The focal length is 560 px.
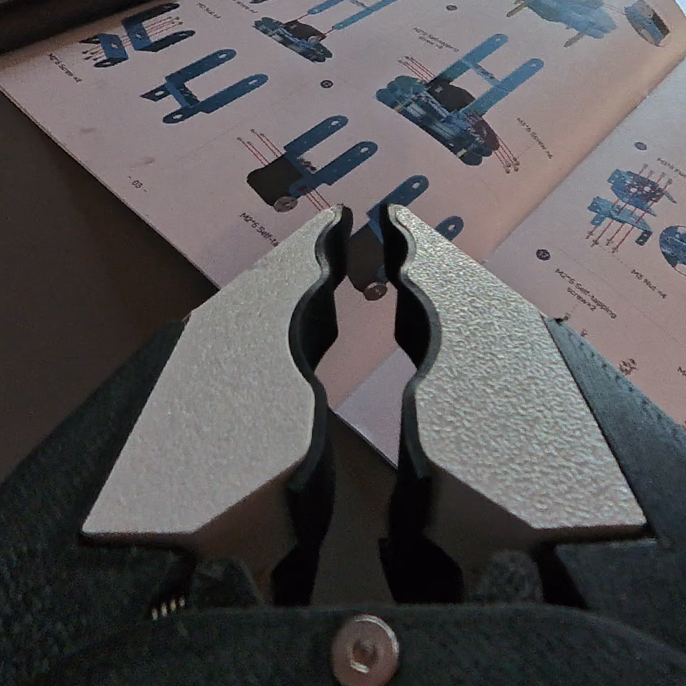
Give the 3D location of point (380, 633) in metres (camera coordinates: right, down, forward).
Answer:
(0.004, 0.026, 0.057)

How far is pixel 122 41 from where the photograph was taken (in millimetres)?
229

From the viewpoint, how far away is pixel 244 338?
0.09 metres

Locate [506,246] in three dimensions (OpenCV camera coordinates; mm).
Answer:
(62, -38, 202)

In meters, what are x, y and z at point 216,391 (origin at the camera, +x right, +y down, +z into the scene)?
(-0.018, 0.006, 0.085)

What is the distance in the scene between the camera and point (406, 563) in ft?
0.52

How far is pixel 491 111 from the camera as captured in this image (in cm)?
21.8

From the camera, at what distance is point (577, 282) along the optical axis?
19.8 centimetres

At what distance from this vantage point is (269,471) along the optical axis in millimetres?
74

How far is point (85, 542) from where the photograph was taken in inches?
2.73

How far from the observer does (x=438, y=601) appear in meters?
0.15

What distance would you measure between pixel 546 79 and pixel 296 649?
9.64 inches

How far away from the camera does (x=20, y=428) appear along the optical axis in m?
0.16
